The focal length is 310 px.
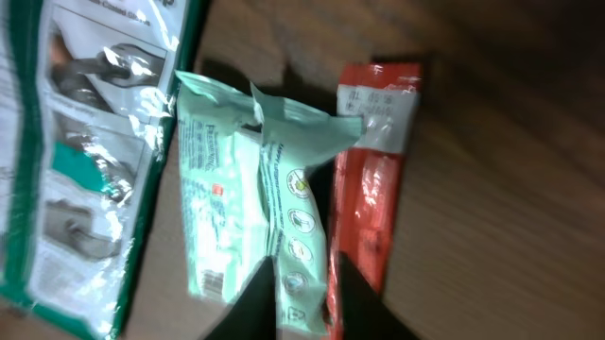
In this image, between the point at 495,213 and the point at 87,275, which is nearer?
the point at 495,213

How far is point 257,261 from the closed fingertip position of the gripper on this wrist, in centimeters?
5.3

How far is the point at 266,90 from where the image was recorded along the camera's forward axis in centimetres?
14.3

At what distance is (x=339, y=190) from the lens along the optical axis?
0.438 ft

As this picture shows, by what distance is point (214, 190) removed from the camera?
137mm

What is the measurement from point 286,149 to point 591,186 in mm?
126

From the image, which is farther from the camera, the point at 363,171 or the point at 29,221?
the point at 29,221

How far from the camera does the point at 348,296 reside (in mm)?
68

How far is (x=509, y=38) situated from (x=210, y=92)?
0.122 meters

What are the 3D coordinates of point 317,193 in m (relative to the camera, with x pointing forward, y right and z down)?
(0.147, 0.008, 0.012)

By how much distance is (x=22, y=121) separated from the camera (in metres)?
0.165

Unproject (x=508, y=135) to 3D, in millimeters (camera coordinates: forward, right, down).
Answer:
(126, 87, -14)

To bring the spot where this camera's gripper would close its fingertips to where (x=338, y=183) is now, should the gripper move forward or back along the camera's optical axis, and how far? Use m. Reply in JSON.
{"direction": "forward", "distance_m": 0.038}

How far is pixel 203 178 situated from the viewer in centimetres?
13.7

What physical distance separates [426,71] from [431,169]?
43 millimetres

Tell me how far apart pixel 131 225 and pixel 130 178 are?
0.028 metres

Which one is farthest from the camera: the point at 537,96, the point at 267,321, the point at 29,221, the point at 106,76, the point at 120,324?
the point at 120,324

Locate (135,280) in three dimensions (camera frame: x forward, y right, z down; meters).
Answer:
(0.197, -0.106, 0.072)

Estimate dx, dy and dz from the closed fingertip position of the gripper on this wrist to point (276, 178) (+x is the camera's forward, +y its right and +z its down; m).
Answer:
(0.026, -0.009, -0.031)

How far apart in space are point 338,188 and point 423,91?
0.179 feet

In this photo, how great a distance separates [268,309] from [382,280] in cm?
10.2

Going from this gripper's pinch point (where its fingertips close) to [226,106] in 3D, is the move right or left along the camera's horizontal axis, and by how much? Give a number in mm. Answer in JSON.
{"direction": "left", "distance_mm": 31}

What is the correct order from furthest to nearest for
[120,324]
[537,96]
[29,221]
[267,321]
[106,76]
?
1. [120,324]
2. [29,221]
3. [106,76]
4. [537,96]
5. [267,321]

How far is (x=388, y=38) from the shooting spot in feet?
0.412

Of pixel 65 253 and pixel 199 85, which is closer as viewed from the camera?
pixel 199 85

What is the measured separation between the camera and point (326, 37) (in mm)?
130

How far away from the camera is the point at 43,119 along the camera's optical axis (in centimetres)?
15.8
